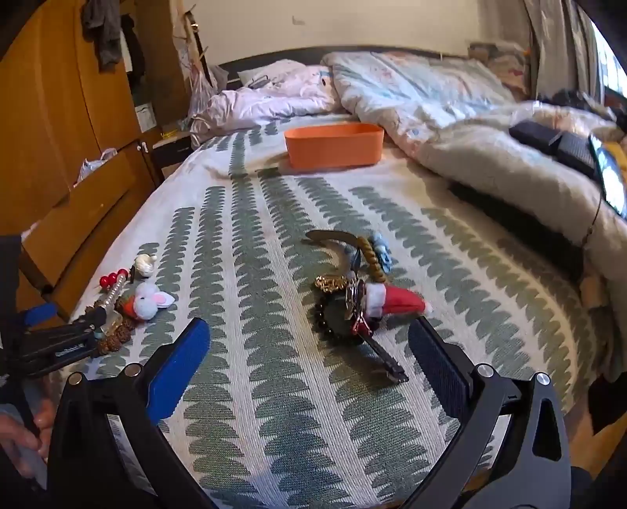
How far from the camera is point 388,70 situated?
94.1 cm

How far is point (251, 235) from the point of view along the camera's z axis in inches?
12.92

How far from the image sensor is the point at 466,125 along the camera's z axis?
1.119 feet

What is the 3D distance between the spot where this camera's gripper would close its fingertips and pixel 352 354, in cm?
8.1

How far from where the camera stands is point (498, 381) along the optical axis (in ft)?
0.168

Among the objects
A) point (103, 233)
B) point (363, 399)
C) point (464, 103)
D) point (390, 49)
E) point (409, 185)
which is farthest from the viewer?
point (390, 49)

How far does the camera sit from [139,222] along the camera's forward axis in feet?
1.417

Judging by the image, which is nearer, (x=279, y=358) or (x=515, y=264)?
(x=279, y=358)

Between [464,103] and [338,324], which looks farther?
[464,103]

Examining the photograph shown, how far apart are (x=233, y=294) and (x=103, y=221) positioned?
1.094 metres

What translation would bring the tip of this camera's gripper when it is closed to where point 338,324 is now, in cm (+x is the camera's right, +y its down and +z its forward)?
(2.4, 2.7, 7.3)

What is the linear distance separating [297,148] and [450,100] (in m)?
1.121

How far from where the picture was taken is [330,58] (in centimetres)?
103.4

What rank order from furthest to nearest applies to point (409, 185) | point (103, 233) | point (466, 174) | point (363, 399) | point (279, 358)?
1. point (103, 233)
2. point (409, 185)
3. point (466, 174)
4. point (279, 358)
5. point (363, 399)

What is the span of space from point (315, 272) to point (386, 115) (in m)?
0.507

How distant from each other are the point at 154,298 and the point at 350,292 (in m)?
0.216

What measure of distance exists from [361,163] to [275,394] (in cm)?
42.4

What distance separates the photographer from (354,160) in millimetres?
444

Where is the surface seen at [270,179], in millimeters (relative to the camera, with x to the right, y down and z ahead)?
(-78, -143, 468)

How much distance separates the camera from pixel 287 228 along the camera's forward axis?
1.015 ft

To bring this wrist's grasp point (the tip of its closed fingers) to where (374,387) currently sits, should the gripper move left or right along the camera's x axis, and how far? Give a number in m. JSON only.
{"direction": "right", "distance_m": 0.048}

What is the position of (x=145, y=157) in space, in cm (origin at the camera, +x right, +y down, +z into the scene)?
(-119.5, -68.3, 138.2)

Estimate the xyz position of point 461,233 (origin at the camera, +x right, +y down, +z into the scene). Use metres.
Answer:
(0.195, -0.023, 0.270)

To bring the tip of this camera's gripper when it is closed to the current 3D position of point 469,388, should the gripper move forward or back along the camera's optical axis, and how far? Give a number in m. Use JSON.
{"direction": "back", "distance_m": 0.074}

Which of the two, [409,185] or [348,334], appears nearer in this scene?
[348,334]

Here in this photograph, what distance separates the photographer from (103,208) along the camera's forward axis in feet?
2.705

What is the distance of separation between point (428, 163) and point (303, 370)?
0.406 m
